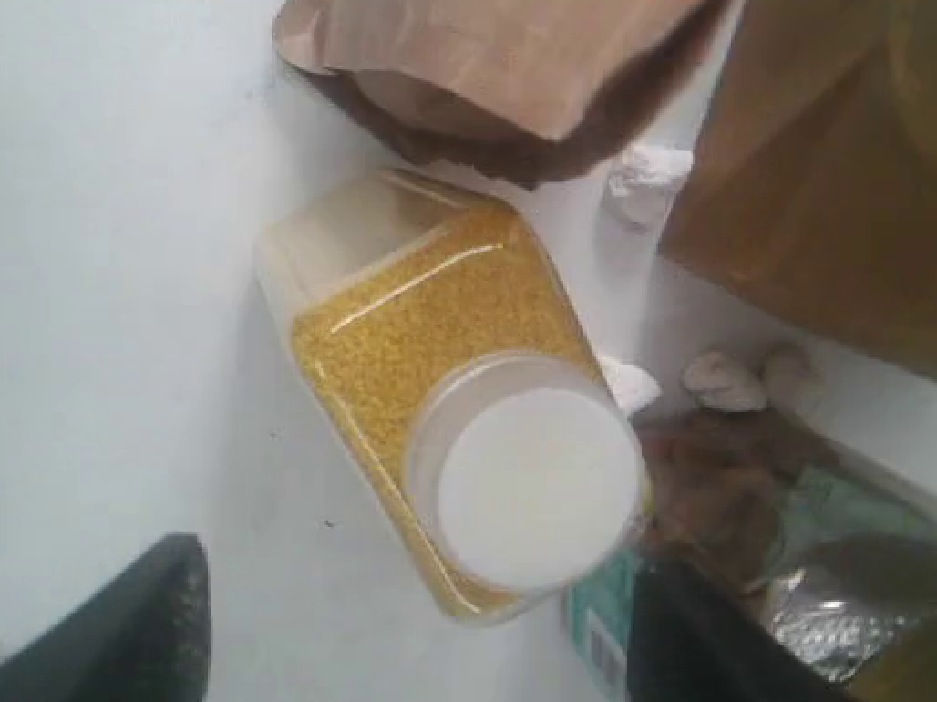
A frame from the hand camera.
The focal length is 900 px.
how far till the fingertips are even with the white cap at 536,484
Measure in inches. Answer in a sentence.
Along the tool axis, the white cap at 536,484 sits beyond the tool tip by 1.3 in.
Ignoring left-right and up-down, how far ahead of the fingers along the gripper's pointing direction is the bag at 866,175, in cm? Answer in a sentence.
Along where the gripper points, the separation between its tips and the bag at 866,175 is 13.8 cm.
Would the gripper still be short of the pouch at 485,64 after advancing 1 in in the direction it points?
yes
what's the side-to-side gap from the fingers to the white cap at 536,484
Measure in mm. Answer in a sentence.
The arm's lateral step to align the jaws with the white cap at 536,484 is 19 mm to the right.
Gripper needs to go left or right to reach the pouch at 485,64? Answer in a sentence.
Compared with the jaws, the pouch at 485,64 is off to the right.
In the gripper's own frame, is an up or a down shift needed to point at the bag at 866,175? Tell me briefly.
Go up.
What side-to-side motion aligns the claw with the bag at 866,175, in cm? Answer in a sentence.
The left/right displacement of the bag at 866,175 relative to the tool tip is 11.7 cm to the right.
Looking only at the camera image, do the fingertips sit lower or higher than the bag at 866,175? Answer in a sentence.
In the camera image, the fingertips appear lower than the bag at 866,175.
